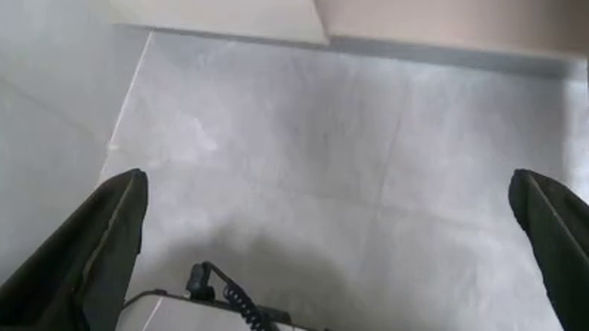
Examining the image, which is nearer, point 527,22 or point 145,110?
point 527,22

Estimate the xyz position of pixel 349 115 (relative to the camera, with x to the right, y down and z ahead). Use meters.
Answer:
(0.098, -0.088, 0.872)

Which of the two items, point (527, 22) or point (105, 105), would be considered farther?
point (105, 105)

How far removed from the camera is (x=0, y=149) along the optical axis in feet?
2.577

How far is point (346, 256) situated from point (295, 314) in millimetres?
125

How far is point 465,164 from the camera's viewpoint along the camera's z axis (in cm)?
78.7

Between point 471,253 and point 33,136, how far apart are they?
0.749 m

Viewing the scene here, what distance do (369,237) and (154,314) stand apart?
14.39 inches

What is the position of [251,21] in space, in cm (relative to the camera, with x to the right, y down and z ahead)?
(-6.7, -22.9, 78.7)

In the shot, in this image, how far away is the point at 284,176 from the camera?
870 mm

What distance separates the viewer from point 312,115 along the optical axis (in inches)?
35.13

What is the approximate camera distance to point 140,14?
862 mm

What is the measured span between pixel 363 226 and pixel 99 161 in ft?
1.789

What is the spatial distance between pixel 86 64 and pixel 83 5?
0.333ft

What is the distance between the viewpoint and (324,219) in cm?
82.4

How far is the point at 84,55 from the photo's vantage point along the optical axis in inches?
34.94

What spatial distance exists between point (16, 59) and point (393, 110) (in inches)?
24.41

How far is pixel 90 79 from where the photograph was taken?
913 millimetres

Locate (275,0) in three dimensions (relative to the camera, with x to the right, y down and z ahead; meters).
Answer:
(-0.027, -0.238, 0.716)

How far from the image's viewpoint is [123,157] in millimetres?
969
